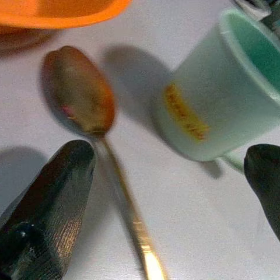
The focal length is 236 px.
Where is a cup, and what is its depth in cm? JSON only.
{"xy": [228, 92], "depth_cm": 12.1}
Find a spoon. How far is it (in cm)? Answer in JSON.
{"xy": [90, 125], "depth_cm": 12.8}
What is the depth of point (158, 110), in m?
0.16
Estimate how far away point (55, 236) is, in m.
0.06
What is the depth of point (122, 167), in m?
0.13
